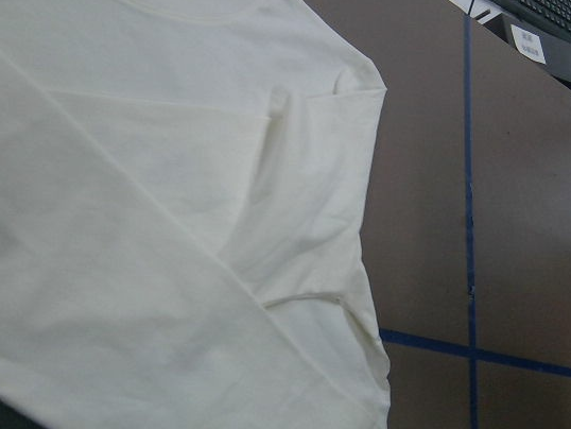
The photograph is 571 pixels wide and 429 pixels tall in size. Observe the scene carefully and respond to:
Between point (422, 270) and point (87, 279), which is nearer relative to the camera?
point (87, 279)

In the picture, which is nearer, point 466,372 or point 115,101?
point 115,101

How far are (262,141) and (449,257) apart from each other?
220 mm

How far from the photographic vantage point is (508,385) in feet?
1.56

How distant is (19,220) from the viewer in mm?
274

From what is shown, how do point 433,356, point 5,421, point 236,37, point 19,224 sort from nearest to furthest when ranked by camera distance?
point 5,421 → point 19,224 → point 236,37 → point 433,356

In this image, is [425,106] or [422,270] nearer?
[422,270]

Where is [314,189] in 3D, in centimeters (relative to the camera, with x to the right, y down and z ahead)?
(2.2, -1.9, 36.9)

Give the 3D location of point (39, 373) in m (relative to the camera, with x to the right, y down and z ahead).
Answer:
(-0.127, 0.082, 0.263)

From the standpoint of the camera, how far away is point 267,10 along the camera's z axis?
412mm

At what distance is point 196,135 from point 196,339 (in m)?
0.14

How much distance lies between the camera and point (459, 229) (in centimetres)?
48.7

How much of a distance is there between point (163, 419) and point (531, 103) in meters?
0.58

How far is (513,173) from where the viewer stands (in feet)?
1.85

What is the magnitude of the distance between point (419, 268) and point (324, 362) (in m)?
0.14

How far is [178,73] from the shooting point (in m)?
0.35

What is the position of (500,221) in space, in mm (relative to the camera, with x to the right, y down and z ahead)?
(234, 8, 529)

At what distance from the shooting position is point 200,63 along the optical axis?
362 millimetres

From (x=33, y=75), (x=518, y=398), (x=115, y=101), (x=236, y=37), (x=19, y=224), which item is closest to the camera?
(x=19, y=224)

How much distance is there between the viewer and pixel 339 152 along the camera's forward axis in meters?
0.40

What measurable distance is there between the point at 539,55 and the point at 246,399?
0.70 m

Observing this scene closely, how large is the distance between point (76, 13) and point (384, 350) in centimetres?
33.1

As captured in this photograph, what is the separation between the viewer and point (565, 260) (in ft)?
1.92
